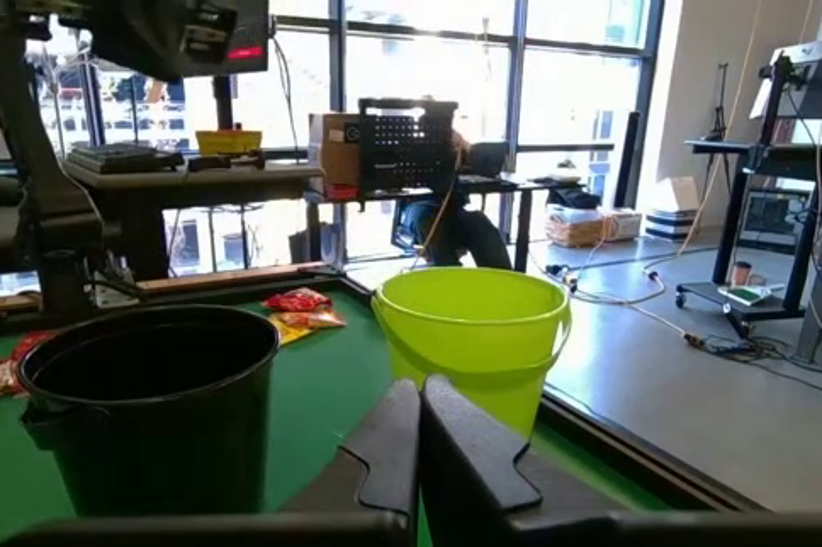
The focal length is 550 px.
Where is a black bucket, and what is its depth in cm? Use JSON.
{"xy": [146, 383], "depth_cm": 39.8}
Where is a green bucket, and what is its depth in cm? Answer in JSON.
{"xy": [433, 299], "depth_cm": 49.0}
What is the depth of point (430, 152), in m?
2.59
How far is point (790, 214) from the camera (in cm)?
394.4
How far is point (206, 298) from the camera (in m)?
0.78
